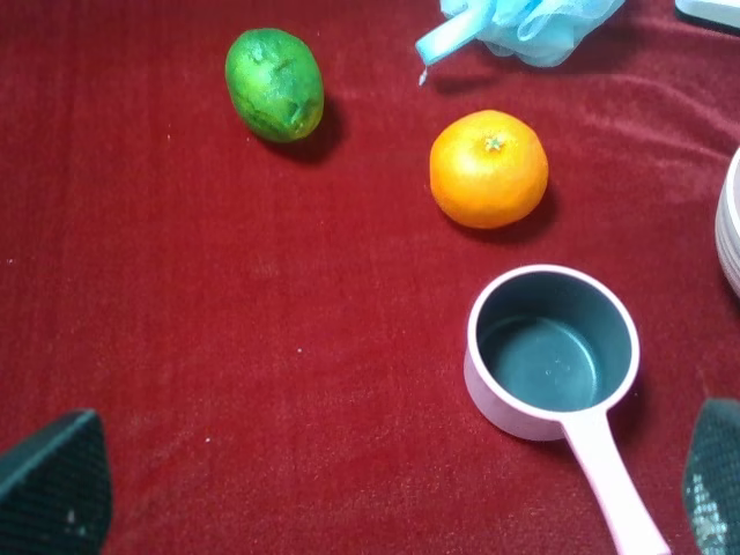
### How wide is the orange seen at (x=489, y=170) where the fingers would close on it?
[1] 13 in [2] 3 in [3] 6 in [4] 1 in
[2] 3 in

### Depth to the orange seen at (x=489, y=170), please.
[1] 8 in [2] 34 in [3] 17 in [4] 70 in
[3] 17 in

